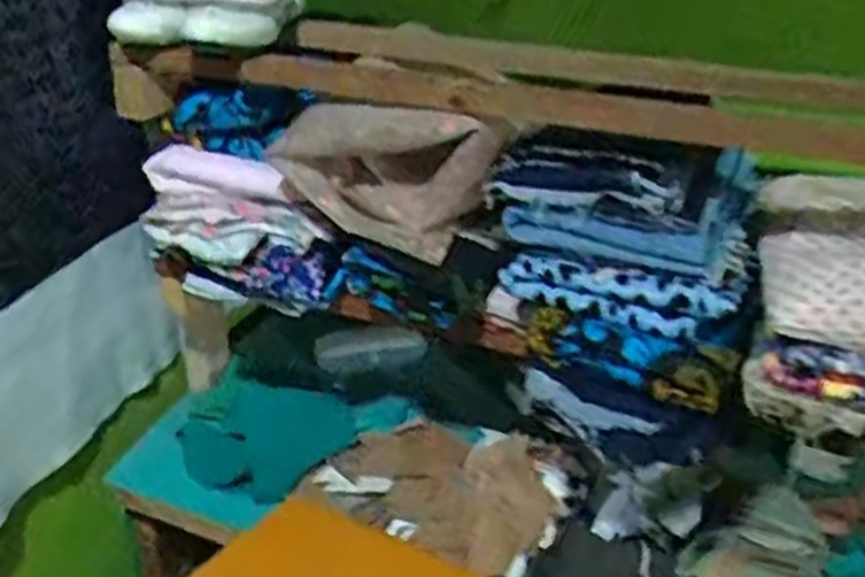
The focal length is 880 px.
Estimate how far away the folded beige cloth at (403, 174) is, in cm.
83.9
